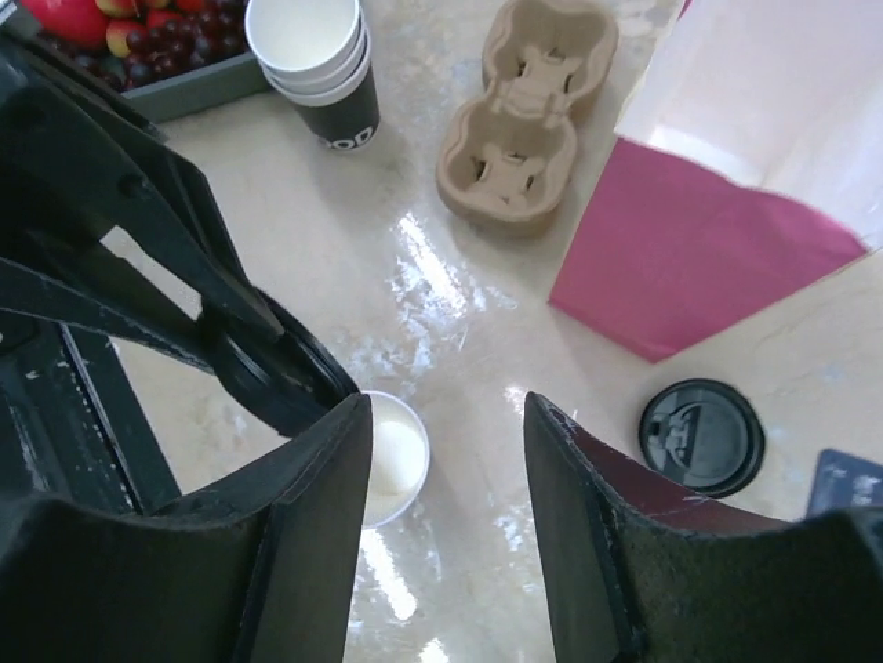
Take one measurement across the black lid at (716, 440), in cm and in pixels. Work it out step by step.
Actual size ≈ 9.3 cm
Edges: (647, 406), (761, 463)
Size in the image = √((761 − 647)² + (463 − 406)²) = 127 px
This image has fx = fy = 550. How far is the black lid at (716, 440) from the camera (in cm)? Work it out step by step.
Distance = focal length × actual size ÷ size in the image = 550 × 9.3 ÷ 127 = 40.3 cm
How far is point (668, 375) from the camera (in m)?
0.459
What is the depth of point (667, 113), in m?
0.506
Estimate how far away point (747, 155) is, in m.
0.496
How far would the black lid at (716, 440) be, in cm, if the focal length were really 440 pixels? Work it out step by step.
Distance = focal length × actual size ÷ size in the image = 440 × 9.3 ÷ 127 = 32.2 cm
